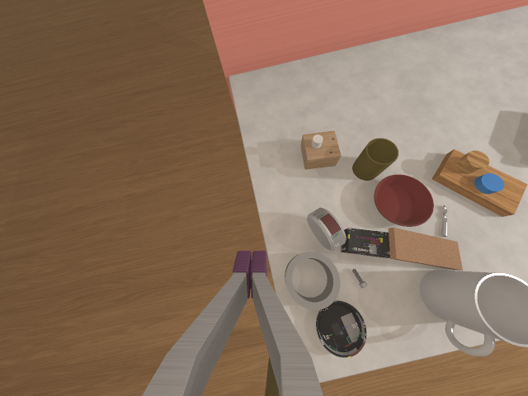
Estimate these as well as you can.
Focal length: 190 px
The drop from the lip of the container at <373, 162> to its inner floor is 7.4 cm.
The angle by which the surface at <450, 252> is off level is 22 deg.
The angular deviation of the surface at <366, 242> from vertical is 90 deg.
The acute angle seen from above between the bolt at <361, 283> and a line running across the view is 64 deg.
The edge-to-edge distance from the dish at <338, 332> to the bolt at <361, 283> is 4.0 cm.
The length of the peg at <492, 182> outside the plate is 1.6 cm.
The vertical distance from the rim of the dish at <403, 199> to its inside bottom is 2.6 cm.
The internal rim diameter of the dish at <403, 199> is 11.4 cm.
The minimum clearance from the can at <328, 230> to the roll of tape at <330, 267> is 1.6 cm.
